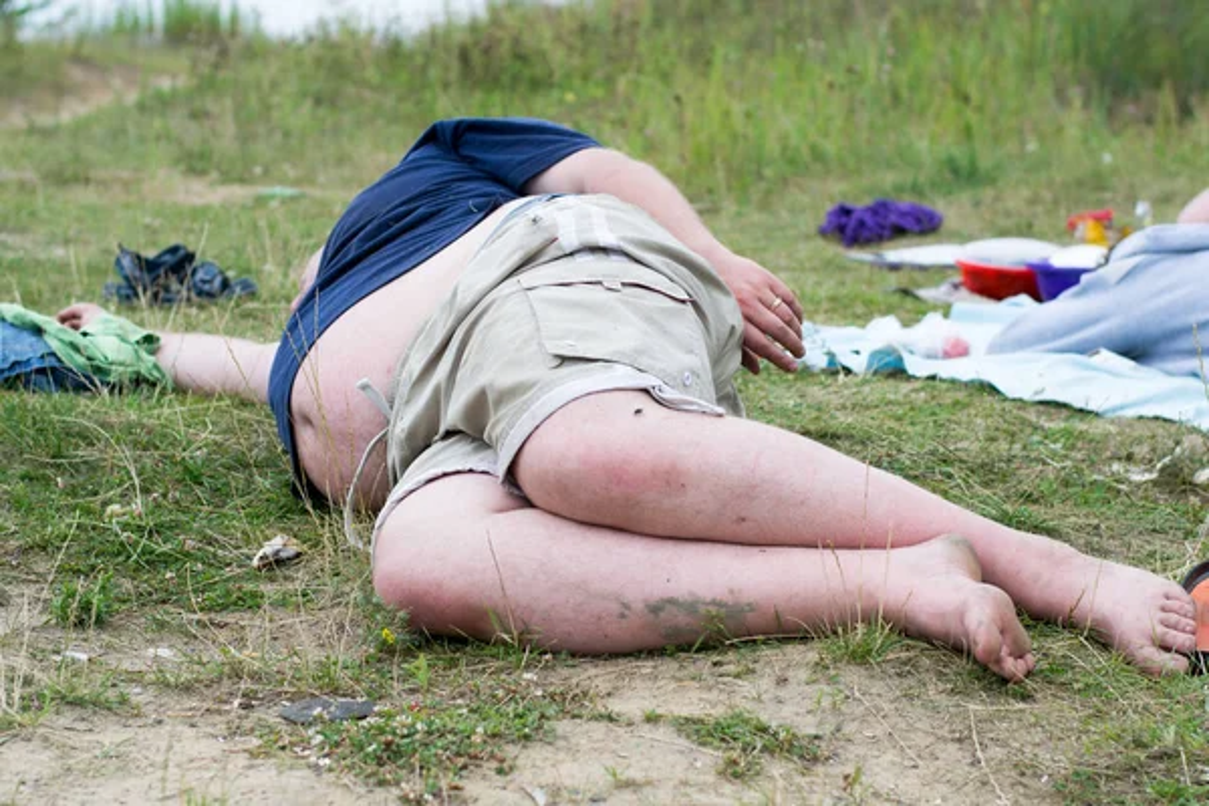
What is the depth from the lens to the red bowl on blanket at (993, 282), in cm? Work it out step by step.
Opposite edges: (960, 278), (1037, 285)
Real size across the view ≈ 28.8 cm
Apparent size = √((1037 - 960)² + (285 - 278)²) = 77 px
Focal length ≈ 1400 px
Distance from the camera = focal length × real size / apparent size = 1400 × 28.8 / 77 = 523.6 cm
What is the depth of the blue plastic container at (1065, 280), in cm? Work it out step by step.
Opposite edges: (1030, 269), (1094, 269)
Real size across the view ≈ 21.8 cm
Apparent size = 1094 - 1030 = 64 px
Distance from the camera = focal length × real size / apparent size = 1400 × 21.8 / 64 = 476.9 cm
